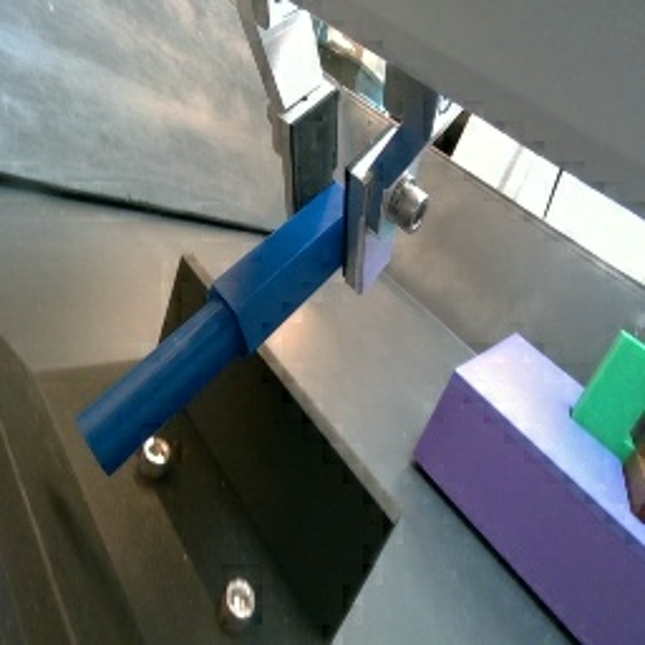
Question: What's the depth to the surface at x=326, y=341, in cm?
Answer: Roughly 31.2 centimeters.

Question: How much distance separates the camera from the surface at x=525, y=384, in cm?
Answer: Looks like 28.0 centimeters.

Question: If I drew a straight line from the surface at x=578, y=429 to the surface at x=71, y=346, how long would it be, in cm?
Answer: Best guess: 30.4 centimeters.

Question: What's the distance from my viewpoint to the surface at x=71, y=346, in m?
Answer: The camera is 0.176 meters from the surface at x=71, y=346.

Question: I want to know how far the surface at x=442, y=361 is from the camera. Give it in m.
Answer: It's 0.416 meters away.

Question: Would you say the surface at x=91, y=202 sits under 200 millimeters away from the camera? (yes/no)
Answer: No.

